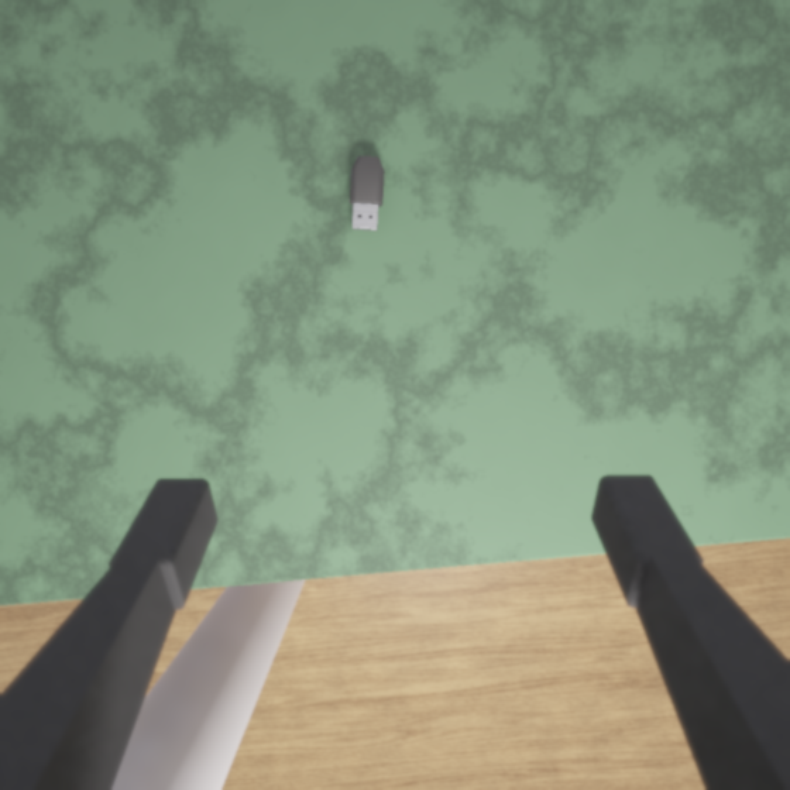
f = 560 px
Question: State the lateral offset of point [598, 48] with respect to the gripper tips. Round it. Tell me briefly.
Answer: Looks like 0.10 m to the right.

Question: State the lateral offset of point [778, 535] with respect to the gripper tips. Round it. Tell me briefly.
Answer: Looks like 0.20 m to the right.

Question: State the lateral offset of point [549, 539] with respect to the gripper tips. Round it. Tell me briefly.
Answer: Looks like 0.08 m to the right.

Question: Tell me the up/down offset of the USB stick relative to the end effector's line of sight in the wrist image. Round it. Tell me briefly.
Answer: 0.02 m up relative to the gripper axis.

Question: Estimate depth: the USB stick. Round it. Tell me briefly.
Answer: I'd say 0.27 m.

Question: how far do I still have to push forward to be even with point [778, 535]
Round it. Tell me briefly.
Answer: Approx. 0.13 m.

